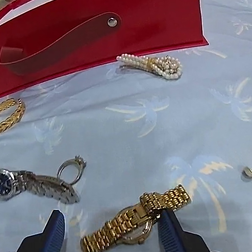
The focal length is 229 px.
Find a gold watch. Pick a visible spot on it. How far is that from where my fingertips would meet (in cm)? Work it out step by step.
Where the fingertips would meet: at (113, 222), depth ≈ 12.9 cm
Gold watch: at (134, 221), depth ≈ 12.4 cm
Ahead = object depth - fingertip depth = 12.4 - 12.9 = -0.5 cm
Right of the fingertips ≈ 1.2 cm
Down from the fingertips ≈ -0.2 cm
Total distance = √(ahead² + right² + down²) = √((-0.5)² + 1.2² + (-0.2)²) = 1.3 cm
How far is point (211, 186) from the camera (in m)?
0.127
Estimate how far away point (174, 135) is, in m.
0.156
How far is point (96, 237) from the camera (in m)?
0.127
